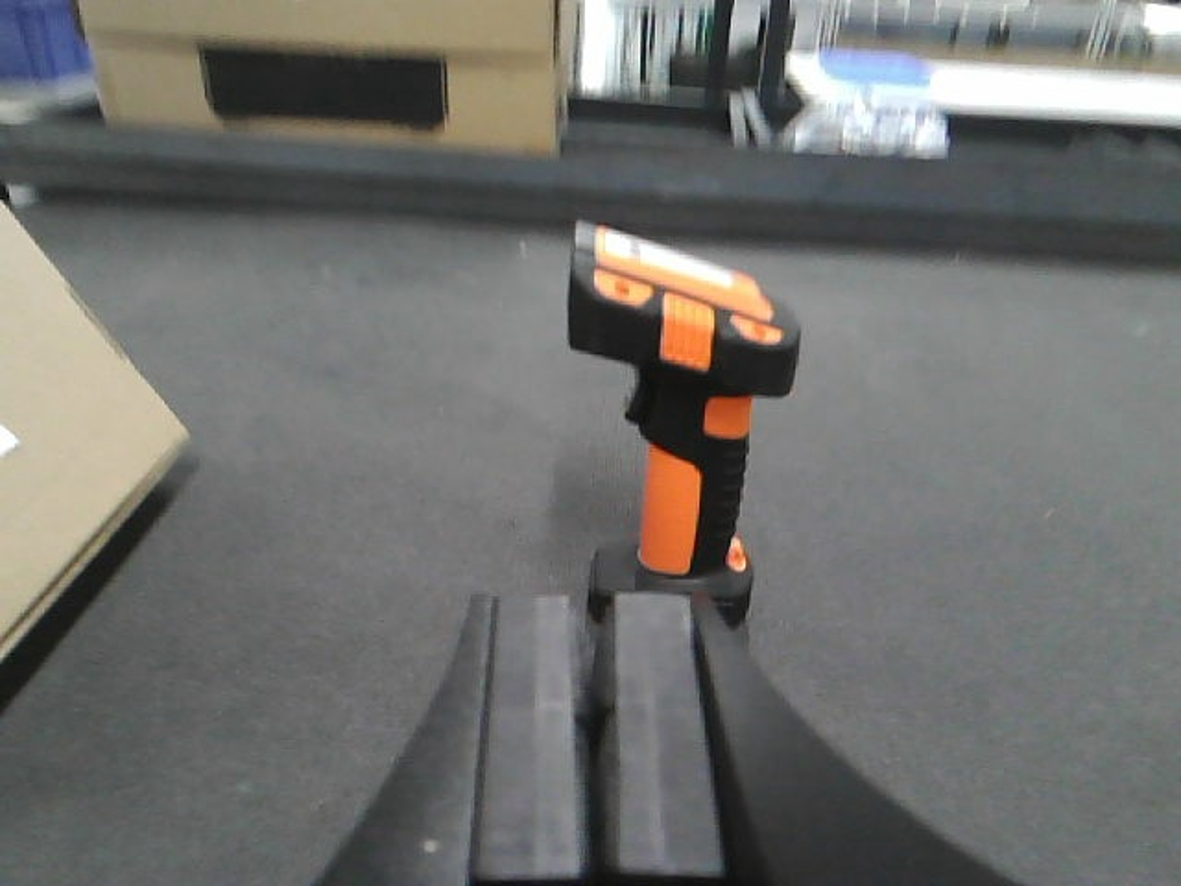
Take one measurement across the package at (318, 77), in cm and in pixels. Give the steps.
Physical size ≈ 48.6 cm
Endpoints: (98, 77), (567, 77)
Size in pixels = 567 − 98 = 469 px
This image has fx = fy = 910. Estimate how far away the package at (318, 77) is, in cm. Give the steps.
Distance = focal length × physical size / size in pixels = 910 × 48.6 / 469 = 94.3 cm
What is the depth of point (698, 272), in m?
0.38
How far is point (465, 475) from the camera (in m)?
0.55
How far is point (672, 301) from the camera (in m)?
0.36
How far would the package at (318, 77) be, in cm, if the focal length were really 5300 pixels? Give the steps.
Distance = focal length × physical size / size in pixels = 5300 × 48.6 / 469 = 549.2 cm
